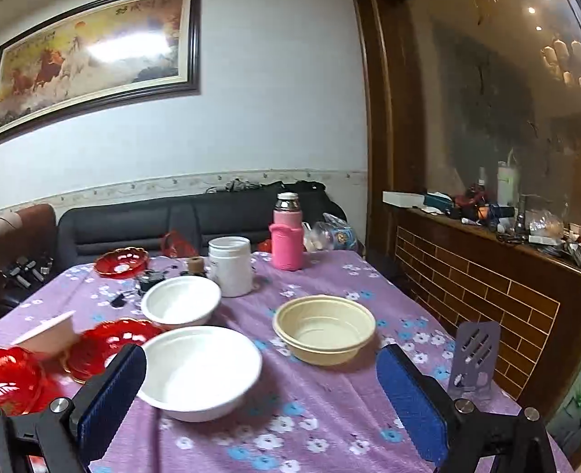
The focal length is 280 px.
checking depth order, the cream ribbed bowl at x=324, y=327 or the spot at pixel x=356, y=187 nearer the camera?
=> cream ribbed bowl at x=324, y=327
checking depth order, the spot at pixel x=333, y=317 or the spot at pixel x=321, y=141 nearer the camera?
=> spot at pixel x=333, y=317
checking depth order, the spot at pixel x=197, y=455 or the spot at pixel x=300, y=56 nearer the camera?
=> spot at pixel x=197, y=455
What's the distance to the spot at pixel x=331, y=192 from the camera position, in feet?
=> 6.3
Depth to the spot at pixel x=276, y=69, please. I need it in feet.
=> 5.4
